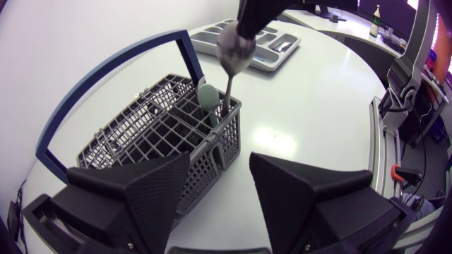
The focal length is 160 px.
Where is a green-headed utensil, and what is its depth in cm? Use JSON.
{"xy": [208, 97], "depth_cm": 17.5}
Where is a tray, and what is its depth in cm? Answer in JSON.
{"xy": [278, 53], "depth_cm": 43.2}
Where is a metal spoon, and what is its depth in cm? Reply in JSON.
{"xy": [234, 48], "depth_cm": 9.5}
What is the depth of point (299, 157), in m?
0.25
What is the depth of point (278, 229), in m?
0.06
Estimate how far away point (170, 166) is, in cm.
7.2
